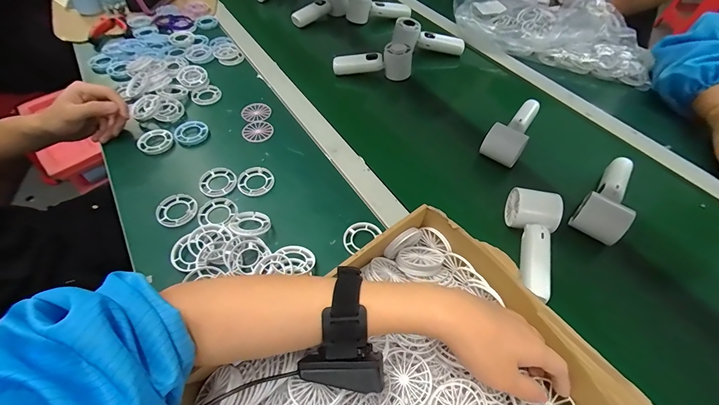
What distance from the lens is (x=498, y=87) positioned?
3.721ft

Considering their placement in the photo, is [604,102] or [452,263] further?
[604,102]

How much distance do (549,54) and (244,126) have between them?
2.138 feet

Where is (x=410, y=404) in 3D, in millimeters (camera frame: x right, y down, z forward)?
(46, 182, 301)

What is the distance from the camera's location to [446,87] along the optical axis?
1.158 m

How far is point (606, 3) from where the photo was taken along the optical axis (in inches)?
29.69

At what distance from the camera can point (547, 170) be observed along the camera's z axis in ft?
2.896

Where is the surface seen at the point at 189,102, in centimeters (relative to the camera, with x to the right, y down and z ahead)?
(-31.4, -18.4, 61.5)

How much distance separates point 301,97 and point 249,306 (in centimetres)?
47.3

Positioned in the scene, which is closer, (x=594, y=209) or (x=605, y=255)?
(x=594, y=209)

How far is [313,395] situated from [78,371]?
0.177 meters

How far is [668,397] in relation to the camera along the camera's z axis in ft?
2.226

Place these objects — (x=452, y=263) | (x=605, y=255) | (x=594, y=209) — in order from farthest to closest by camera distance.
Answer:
(x=605, y=255) → (x=594, y=209) → (x=452, y=263)

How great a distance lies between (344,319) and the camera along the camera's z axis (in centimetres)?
25.5

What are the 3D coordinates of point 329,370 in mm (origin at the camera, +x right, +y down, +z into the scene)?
(-25, 140, 277)

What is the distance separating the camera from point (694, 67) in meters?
0.575

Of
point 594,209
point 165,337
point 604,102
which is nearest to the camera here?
point 165,337

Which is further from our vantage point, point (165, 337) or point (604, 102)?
point (604, 102)

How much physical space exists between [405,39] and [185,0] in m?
0.569

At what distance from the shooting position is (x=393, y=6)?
82.4cm

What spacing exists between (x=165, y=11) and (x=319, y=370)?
2.965 ft

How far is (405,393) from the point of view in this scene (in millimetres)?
307

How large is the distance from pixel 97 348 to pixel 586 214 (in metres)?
0.511
